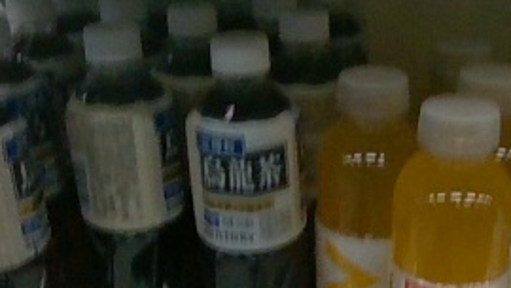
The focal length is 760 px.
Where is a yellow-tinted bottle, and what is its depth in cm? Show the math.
Position in the image: (453, 199)
Opposite edges: (394, 259), (508, 265)
Apparent size = sqrt((508 - 394)**2 + (265 - 259)**2) = 114 px
True size ~ 6.0 cm
Depth = focal length * true size / apparent size = 760 * 6.0 / 114 = 40.0 cm
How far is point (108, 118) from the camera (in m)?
0.409
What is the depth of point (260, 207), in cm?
41.1
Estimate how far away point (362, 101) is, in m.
0.412
